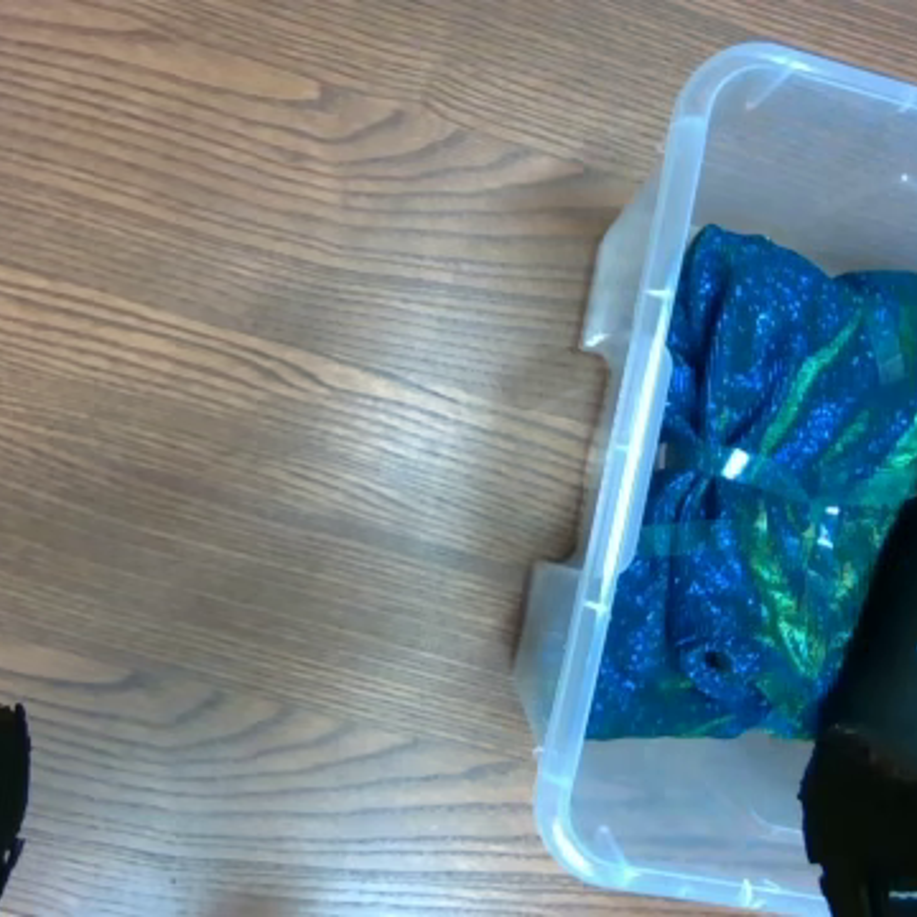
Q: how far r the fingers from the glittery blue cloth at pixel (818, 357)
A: 11.5 inches
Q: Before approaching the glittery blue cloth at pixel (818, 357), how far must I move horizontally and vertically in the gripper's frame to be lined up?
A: right: 6.2 inches, then down: 1.4 inches
